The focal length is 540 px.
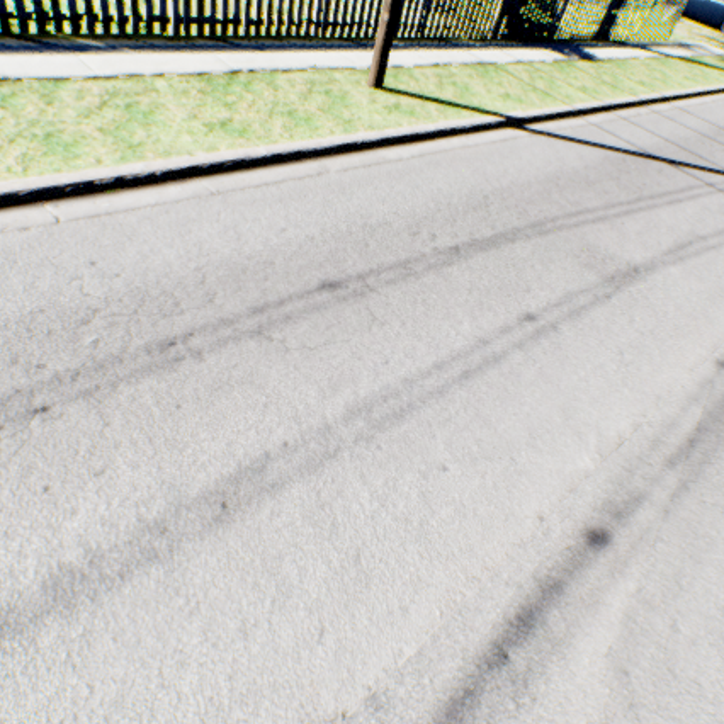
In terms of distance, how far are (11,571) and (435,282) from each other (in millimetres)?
3602

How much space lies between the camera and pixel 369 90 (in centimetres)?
773

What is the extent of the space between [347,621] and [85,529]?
135cm

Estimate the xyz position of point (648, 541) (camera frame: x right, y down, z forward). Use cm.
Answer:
(177, 110, 331)

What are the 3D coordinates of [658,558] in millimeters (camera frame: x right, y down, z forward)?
(1791, 1176, 3237)

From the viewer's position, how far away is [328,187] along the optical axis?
5.69 meters

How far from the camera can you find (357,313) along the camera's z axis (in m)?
4.32

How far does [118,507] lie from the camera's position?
286cm

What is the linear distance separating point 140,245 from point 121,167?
1.06 m

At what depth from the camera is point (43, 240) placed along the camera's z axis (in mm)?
4208

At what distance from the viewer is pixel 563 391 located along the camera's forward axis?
4.14 m

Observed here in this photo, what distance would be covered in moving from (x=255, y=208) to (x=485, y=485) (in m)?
3.33

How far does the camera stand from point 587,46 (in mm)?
13656

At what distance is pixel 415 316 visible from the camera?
14.5 feet

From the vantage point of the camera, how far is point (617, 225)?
651 cm

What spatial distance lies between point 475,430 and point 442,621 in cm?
130

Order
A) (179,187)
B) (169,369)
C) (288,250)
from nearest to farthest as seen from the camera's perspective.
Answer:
(169,369), (288,250), (179,187)

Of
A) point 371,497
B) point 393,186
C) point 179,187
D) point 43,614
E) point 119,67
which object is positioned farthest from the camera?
point 119,67

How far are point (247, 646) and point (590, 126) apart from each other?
382 inches

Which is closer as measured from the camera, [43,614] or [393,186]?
[43,614]

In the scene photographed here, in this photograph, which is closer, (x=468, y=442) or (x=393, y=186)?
(x=468, y=442)

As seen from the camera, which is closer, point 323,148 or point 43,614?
point 43,614

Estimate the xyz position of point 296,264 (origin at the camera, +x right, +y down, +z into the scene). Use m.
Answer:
(-0.55, -0.84, 4.63)
